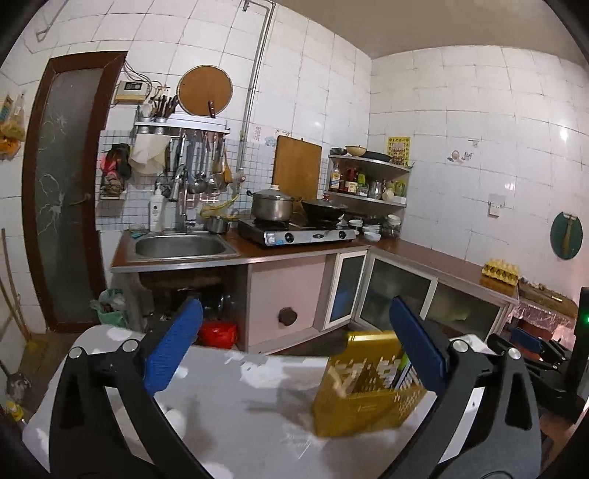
Determine whether point [353, 74] is located at a distance greater than 80 cm from the camera.
Answer:
Yep
Determine whether point [336, 128] is located at a distance greater than 400 cm from the camera.
Answer:
Nope
Determine whether point [265, 154] is located at a distance greater than 300 cm from the camera.
Answer:
Nope
Determine whether point [485, 297] is located at a distance greater than 60 cm from the camera.
Answer:
Yep
